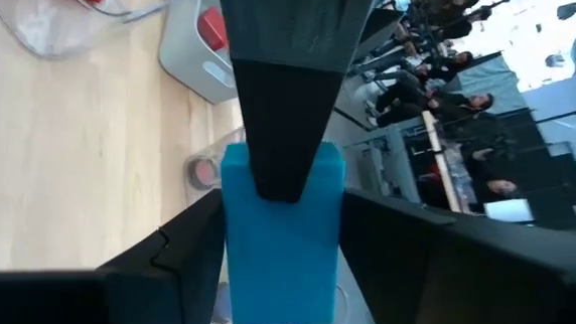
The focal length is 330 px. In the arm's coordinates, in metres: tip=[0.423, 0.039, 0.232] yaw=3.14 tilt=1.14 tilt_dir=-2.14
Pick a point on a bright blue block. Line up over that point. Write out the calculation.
Bright blue block: pixel (281, 233)
Going straight down, the gripper lands at: (21, 274)
Error right in the image ≈ -0.006 m (as if seen from straight overhead; perspective puts the point's pixel right of the landing spot)
Error up in the image ≈ -0.012 m (as if seen from straight overhead; perspective puts the point's pixel above the landing spot)
Image right, in the arm's axes = (cos(yaw), sin(yaw)) = (cos(3.14), sin(3.14)) = (-1.000, 0.002)
Image up, in the arm's axes = (-sin(yaw), cos(yaw)) = (-0.002, -1.000)
Move = error right * image right + error up * image up = -0.006 * (-1.000, 0.002) + (-0.012) * (-0.002, -1.000) = (0.006, 0.012) m
New position = tip + move = (0.423, 0.039) + (0.006, 0.012) = (0.429, 0.051) m
Length of the move = sqrt(0.006^2 + 0.012^2) = 0.013 m
Lined up to begin with (within 0.02 m)? 0.013 < 0.02, so yes
